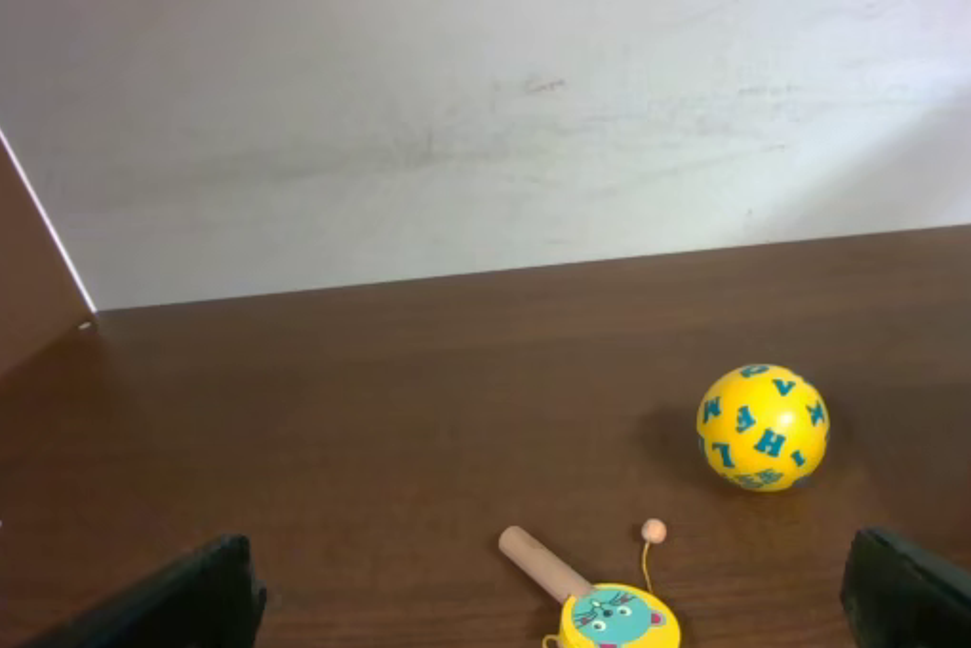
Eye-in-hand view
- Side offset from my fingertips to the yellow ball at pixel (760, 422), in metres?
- right: 0.098 metres
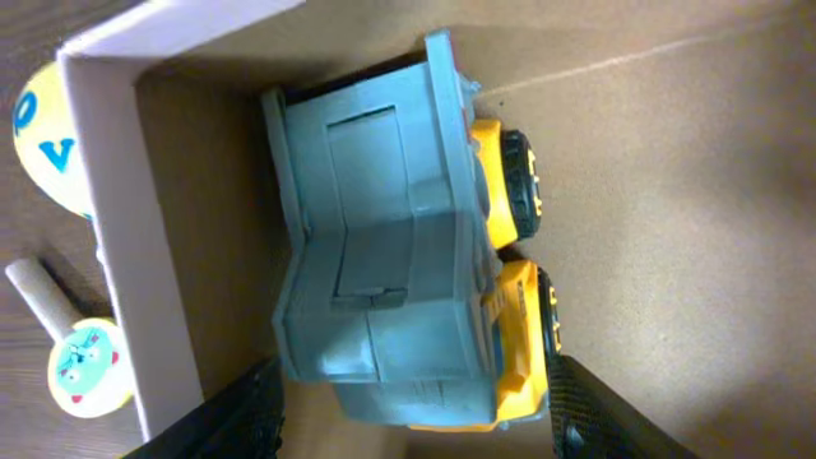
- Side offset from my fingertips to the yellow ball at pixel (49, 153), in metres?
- left: 0.120 metres
